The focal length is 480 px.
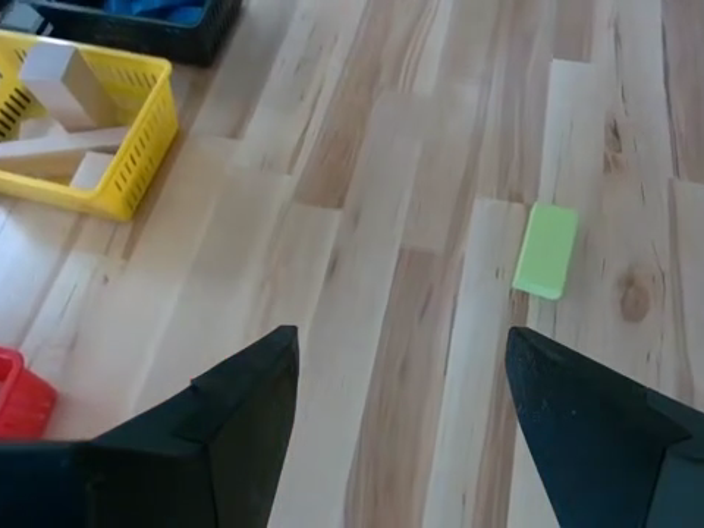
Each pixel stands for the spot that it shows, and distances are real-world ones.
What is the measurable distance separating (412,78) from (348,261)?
0.558 feet

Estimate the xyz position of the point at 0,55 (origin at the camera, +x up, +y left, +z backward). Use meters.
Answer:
(0.155, 0.261, -0.360)

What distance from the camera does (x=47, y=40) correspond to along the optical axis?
1.130 feet

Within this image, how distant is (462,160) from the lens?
34.8 cm

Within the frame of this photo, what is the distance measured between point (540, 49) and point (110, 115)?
13.49 inches

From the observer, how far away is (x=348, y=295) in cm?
31.1

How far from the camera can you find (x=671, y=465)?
0.191ft

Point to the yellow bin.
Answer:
(43,119)

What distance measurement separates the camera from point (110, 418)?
28.8 centimetres

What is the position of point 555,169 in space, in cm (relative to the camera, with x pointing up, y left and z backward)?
(6.9, -14.8, -34.0)

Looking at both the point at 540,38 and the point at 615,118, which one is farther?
the point at 540,38

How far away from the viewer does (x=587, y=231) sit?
12.49 inches

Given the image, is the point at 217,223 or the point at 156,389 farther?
the point at 217,223

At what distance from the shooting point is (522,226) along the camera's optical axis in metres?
0.322

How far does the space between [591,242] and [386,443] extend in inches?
7.44

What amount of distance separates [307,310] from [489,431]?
5.23 inches

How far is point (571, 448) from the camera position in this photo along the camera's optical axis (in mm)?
80

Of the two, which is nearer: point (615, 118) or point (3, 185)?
point (3, 185)
